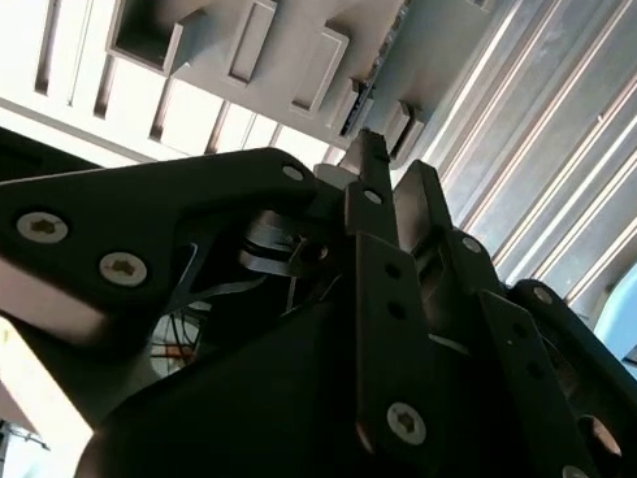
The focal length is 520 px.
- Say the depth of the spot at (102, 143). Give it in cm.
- roughly 37.8 centimeters
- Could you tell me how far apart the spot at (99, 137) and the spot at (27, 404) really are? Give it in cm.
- roughly 33.5 centimeters
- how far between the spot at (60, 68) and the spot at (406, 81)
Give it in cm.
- roughly 23.1 centimeters
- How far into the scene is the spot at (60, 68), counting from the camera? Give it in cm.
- roughly 34.8 centimeters
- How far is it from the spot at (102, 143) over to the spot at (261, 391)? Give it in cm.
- roughly 35.1 centimeters
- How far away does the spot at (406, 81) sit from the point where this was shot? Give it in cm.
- roughly 33.0 centimeters
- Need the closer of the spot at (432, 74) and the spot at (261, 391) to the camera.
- the spot at (261, 391)
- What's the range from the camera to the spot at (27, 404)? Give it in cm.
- roughly 7.7 centimeters
